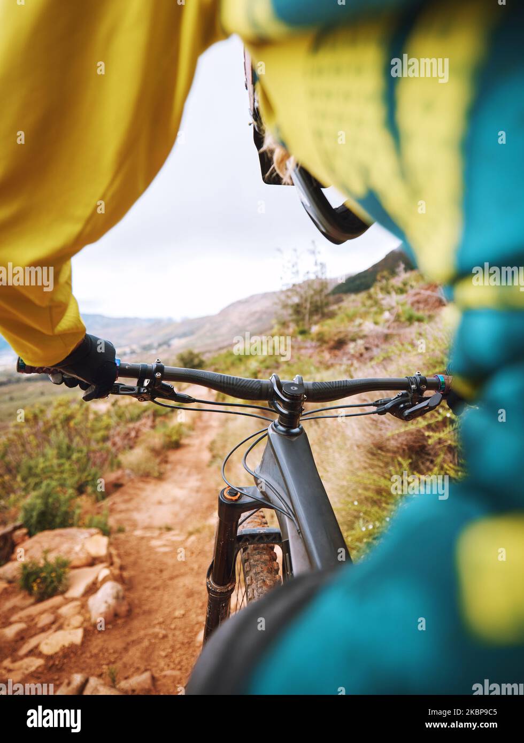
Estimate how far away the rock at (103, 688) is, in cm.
248.8
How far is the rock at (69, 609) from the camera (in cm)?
325.6
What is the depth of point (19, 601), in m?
3.348
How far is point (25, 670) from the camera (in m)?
2.756
